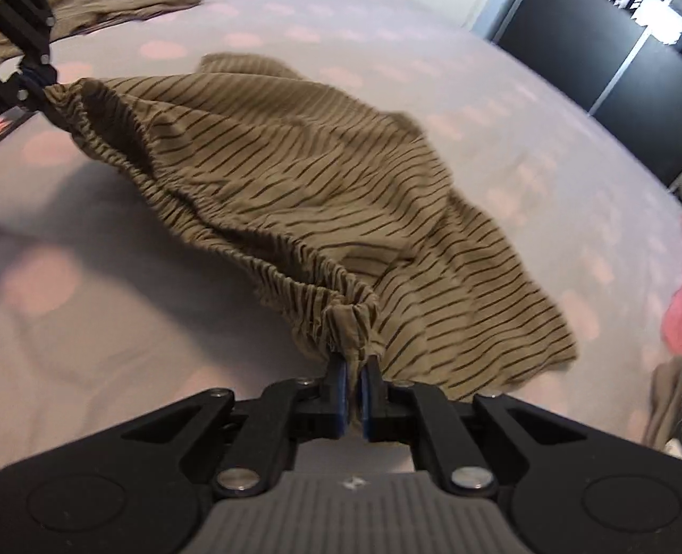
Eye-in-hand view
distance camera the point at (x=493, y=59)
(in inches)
40.3 in
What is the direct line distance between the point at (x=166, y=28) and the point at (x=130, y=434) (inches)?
23.2 in
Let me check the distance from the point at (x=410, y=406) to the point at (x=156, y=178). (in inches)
6.6 in
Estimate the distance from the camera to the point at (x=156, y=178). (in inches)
7.3 in
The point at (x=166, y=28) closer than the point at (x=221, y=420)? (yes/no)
no
